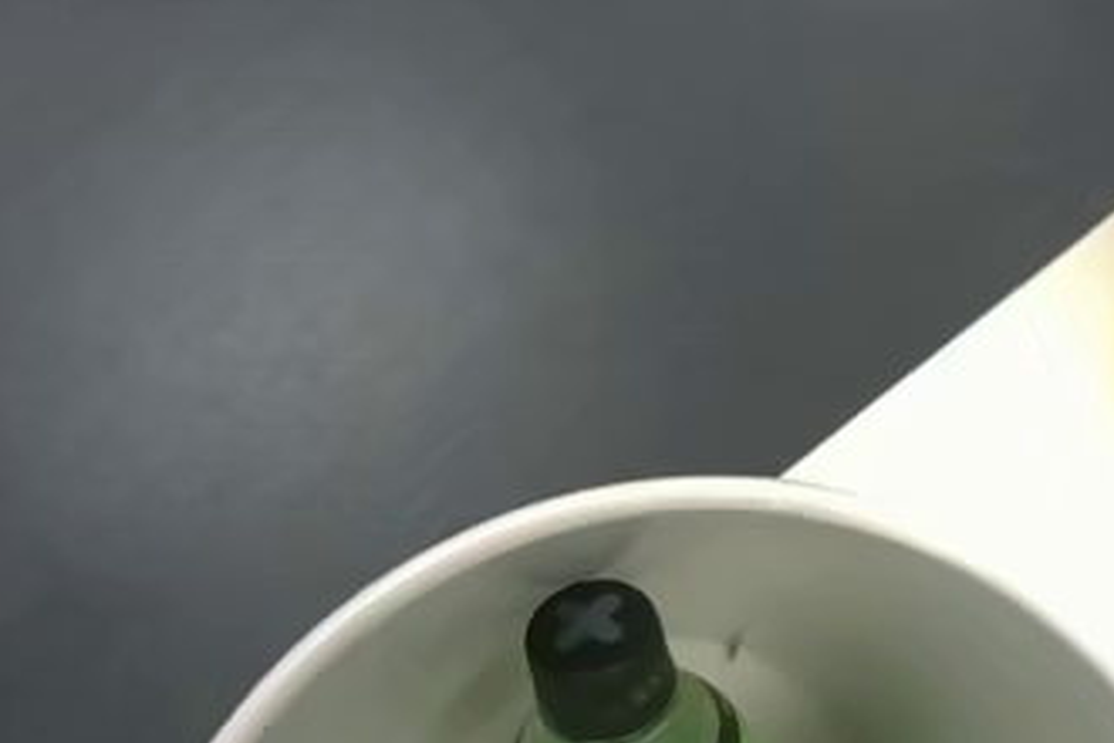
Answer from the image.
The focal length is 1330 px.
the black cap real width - 2.9 cm.
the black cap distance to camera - 28.3 cm.
